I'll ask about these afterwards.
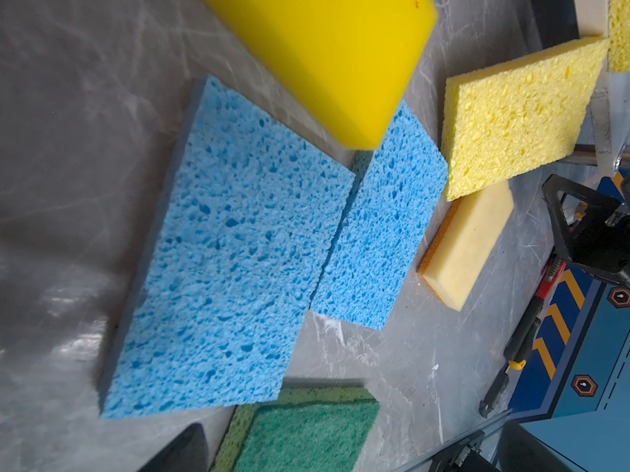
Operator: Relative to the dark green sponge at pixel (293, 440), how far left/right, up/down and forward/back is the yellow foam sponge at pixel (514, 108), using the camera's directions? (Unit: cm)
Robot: right by 14.3 cm, up by 19.5 cm and forward by 2.3 cm
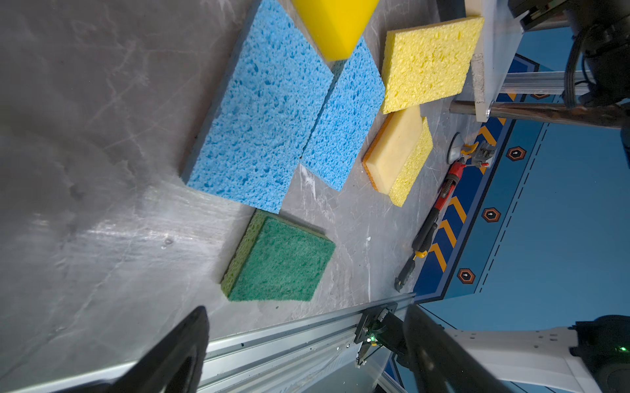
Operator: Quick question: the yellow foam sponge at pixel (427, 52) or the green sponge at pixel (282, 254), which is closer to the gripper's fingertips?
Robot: the green sponge
